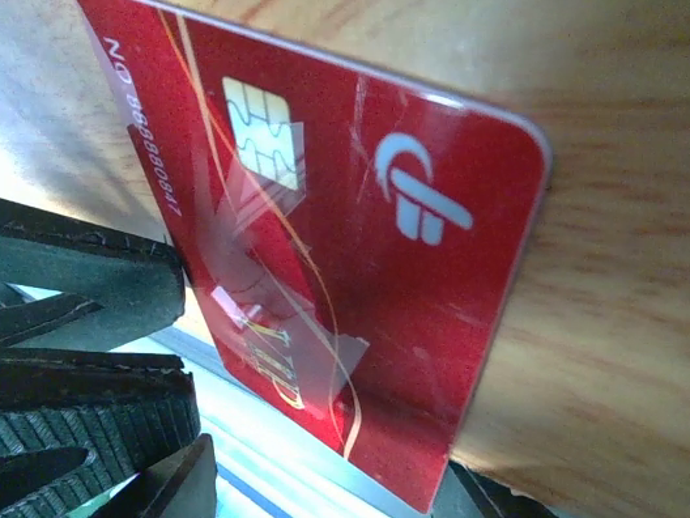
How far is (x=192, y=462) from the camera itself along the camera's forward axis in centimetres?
8.0

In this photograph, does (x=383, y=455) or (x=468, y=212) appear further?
(x=383, y=455)

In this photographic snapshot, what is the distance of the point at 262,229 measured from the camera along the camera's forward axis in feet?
0.216

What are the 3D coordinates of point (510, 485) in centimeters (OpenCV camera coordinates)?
(2.3, 3.1, 7.0)

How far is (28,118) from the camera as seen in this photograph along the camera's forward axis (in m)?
0.094

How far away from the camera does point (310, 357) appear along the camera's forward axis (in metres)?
0.083

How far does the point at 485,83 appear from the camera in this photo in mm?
35

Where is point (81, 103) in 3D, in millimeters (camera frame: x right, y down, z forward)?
(-39, -23, 75)

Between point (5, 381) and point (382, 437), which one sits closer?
point (5, 381)

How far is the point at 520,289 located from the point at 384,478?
0.067 metres

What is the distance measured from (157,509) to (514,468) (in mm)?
47

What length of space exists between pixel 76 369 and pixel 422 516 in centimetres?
7.5

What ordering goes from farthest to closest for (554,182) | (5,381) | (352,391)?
1. (352,391)
2. (5,381)
3. (554,182)

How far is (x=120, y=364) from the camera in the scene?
68 mm

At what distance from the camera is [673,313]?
3.7cm

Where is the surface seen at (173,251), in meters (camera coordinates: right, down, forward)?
(-0.030, -0.001, 0.090)

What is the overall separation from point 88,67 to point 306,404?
0.225 ft

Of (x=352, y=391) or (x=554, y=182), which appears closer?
(x=554, y=182)

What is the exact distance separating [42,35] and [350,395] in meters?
0.069

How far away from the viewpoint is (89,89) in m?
0.070

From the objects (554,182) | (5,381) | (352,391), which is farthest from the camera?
(352,391)

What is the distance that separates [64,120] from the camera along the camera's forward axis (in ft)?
0.274
